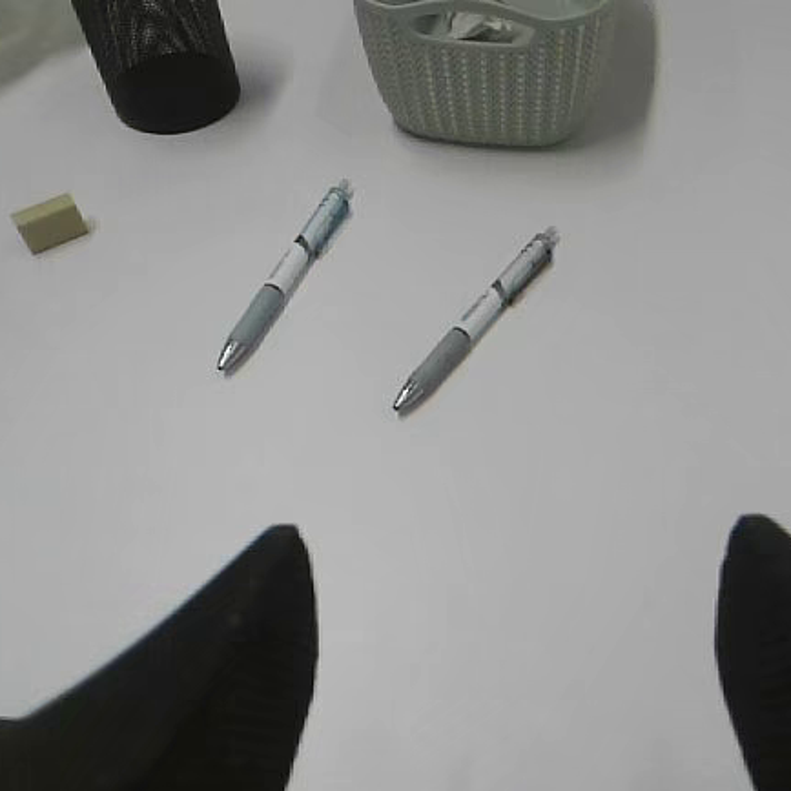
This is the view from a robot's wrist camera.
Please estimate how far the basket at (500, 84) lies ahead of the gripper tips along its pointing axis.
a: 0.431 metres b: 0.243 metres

a: 0.431 metres

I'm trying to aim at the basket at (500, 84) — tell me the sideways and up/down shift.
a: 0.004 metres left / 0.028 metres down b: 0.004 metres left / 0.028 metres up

b: 0.004 metres left / 0.028 metres up

